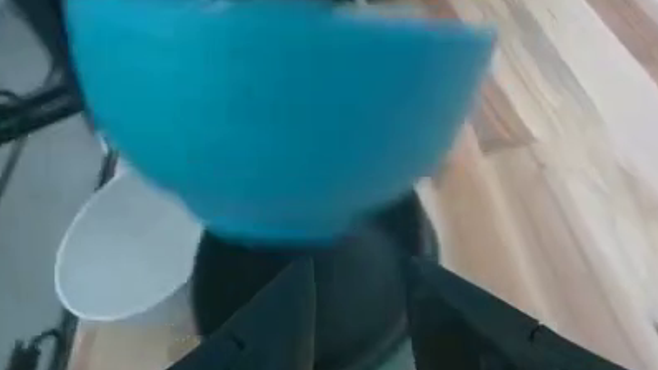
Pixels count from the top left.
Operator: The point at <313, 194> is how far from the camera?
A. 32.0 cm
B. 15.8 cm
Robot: B
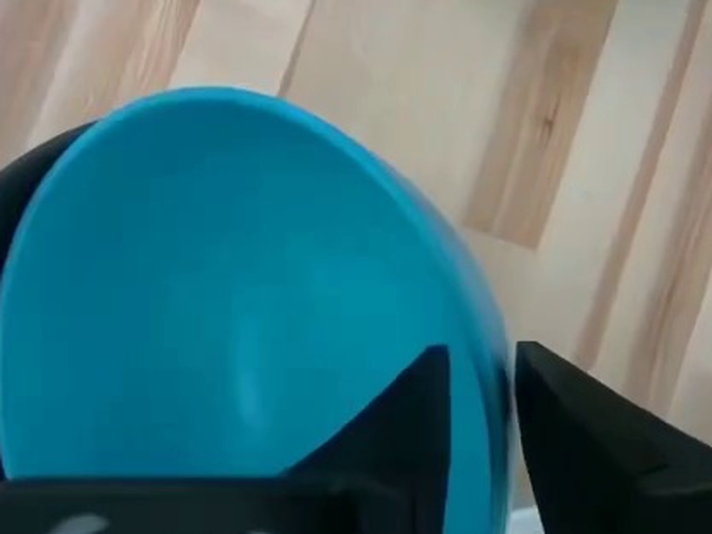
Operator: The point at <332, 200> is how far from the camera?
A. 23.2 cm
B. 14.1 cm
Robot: B
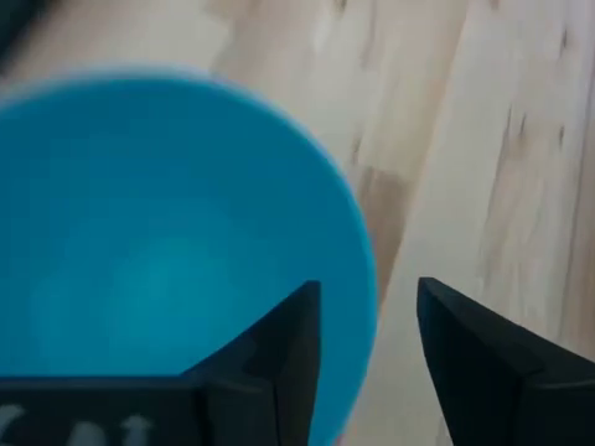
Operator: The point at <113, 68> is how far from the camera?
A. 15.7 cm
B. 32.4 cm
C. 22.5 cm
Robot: C
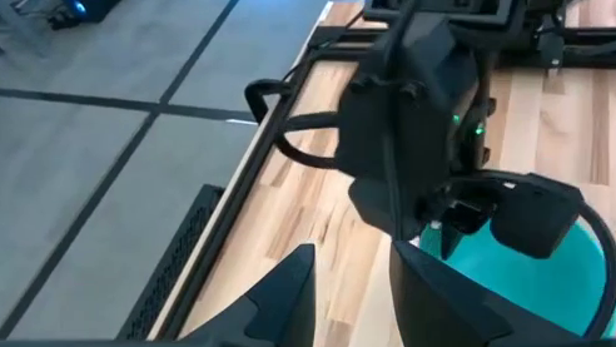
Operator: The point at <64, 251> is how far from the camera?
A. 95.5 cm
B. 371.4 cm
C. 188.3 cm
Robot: C
